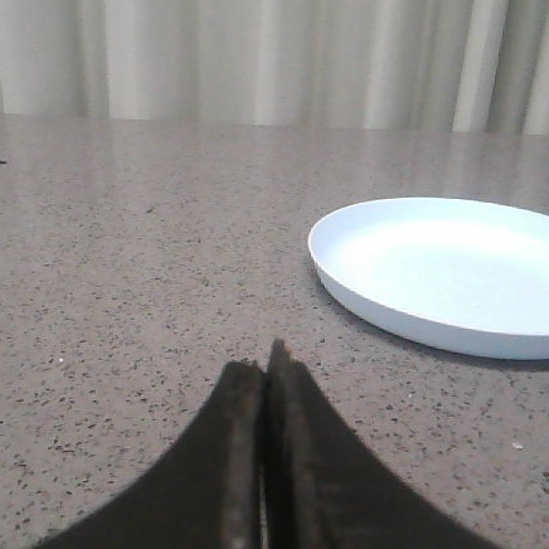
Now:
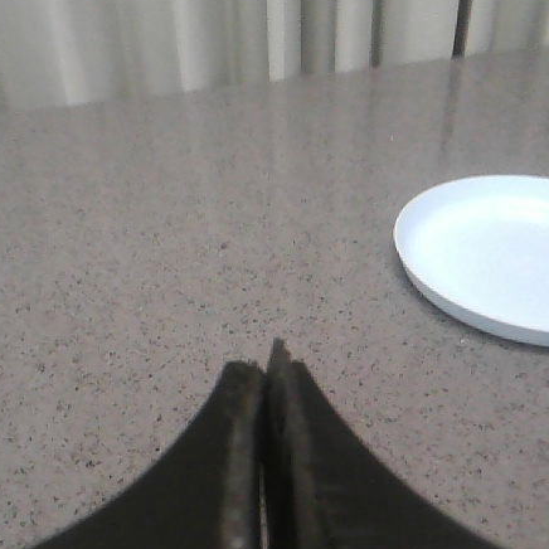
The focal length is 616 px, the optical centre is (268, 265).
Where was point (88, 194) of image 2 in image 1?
[266, 177]
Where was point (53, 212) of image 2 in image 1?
[232, 183]
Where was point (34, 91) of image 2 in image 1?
[227, 104]
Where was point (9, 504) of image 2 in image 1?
[160, 374]
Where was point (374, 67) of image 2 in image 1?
out of view
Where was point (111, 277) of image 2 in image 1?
[282, 233]
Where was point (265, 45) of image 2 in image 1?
[455, 93]
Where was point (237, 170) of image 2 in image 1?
[417, 181]
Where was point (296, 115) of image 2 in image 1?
[482, 153]
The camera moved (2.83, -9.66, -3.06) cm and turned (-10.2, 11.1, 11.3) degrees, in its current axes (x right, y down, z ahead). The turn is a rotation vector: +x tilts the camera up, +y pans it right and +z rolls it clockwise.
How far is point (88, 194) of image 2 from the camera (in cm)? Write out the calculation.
In image 1: (266, 177)
Lens distortion: small
Without the rotation = (266, 177) rotated by (10.2, -11.1, -11.3) degrees = (113, 72)
Disparity in y = 72 - 194 = -122 px
Pixels from centre = 72 - 265 = -193 px
Depth = (focal length * move down - pixels from centre * move ahead) / disparity = (616 * (-9.66) - (-193) * (-3.06)) / (-122) = (-5950.56 - 590.58) / (-122) = -6541.14 / (-122) = 53.6 cm
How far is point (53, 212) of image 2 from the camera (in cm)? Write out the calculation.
In image 1: (232, 183)
Lens distortion: small
Without the rotation = (232, 183) rotated by (10.2, -11.1, -11.3) degrees = (78, 85)
Disparity in y = 85 - 212 = -127 px
Pixels from centre = 85 - 265 = -180 px
Depth = (focal length * move down - pixels from centre * move ahead) / disparity = (616 * (-9.66) - (-180) * (-3.06)) / (-127) = (-5950.56 - 550.8) / (-127) = -6501.36 / (-127) = 51.2 cm
